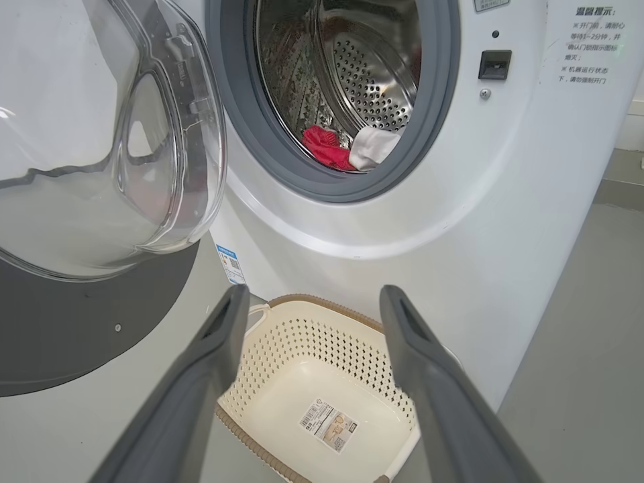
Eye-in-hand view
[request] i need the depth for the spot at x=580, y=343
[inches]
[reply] 23.9 inches.
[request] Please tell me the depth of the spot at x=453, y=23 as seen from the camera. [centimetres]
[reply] 29.5 centimetres.
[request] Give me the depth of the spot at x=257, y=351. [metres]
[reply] 0.555 metres.
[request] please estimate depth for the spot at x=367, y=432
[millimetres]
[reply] 500 millimetres.
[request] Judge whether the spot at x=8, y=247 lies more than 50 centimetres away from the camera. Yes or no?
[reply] No.
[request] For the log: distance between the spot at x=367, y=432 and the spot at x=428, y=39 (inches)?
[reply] 20.4 inches.
